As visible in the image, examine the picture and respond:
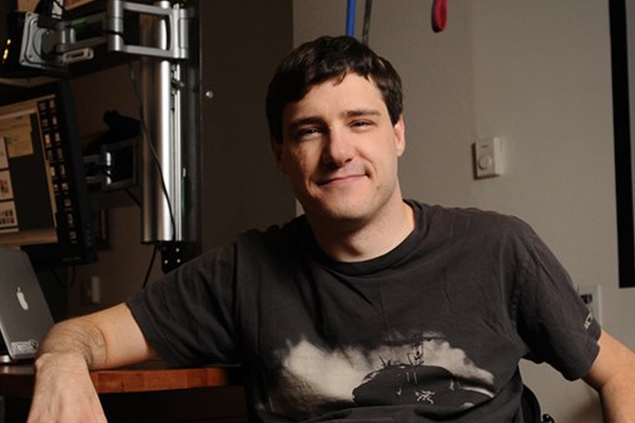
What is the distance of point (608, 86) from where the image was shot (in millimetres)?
3049

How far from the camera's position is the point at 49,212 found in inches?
84.1

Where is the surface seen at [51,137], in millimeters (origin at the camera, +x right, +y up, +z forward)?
(-510, 144, 2116)

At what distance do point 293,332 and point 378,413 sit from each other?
0.18 metres

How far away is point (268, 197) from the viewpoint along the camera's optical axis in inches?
97.9

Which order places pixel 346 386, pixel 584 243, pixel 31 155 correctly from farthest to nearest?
pixel 584 243, pixel 31 155, pixel 346 386

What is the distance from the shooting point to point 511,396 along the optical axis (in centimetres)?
161

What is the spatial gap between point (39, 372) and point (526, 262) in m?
0.69

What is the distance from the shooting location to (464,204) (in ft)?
11.1

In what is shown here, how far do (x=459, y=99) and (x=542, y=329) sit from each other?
1.92 meters

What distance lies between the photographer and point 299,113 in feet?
5.47

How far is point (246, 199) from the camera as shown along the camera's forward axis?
2.42 meters

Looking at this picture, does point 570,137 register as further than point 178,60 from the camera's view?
Yes

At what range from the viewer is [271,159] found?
8.17 feet

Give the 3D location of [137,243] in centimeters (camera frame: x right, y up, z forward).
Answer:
(-69, -12, 420)

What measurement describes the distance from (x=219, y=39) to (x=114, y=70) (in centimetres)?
172

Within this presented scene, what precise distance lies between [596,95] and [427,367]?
5.64 ft

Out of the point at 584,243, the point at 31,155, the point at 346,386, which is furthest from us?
the point at 584,243

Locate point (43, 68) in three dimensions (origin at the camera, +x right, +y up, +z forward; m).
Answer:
(-0.58, 0.31, 2.34)

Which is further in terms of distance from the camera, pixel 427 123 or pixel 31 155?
pixel 427 123

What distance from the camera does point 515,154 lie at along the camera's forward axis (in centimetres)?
328

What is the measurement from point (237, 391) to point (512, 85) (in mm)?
1738

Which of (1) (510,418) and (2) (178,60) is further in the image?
(2) (178,60)
